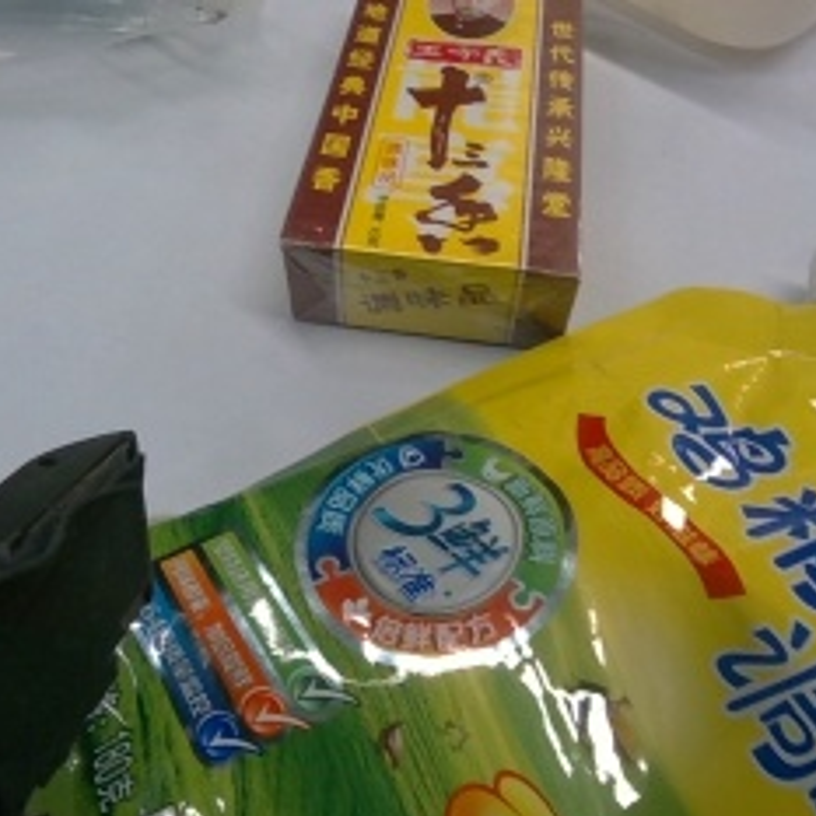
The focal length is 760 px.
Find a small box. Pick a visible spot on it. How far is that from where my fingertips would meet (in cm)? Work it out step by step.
Where the fingertips would meet: pixel (481, 478), depth ~ 11.2 cm
Small box: pixel (432, 225), depth ~ 15.4 cm
Ahead = object depth - fingertip depth = 15.4 - 11.2 = 4.2 cm
Right of the fingertips ~ -0.7 cm
Down from the fingertips ~ -4.8 cm
Straight-line distance = sqrt(ahead**2 + right**2 + down**2) = sqrt(4.2**2 + (-0.7)**2 + (-4.8)**2) = 6.4 cm
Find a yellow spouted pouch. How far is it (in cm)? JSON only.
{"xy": [492, 639], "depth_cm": 11.0}
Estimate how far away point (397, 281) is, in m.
0.155
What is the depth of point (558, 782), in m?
0.099
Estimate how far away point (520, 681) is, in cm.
10.6
